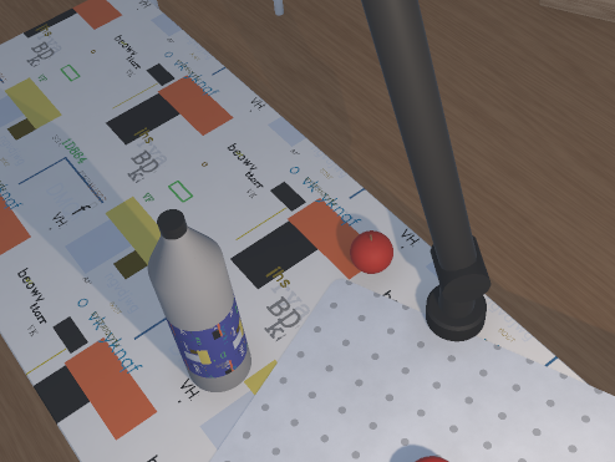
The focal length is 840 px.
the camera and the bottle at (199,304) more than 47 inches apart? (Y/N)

N

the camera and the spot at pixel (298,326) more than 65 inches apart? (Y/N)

N

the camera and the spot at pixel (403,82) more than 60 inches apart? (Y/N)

N

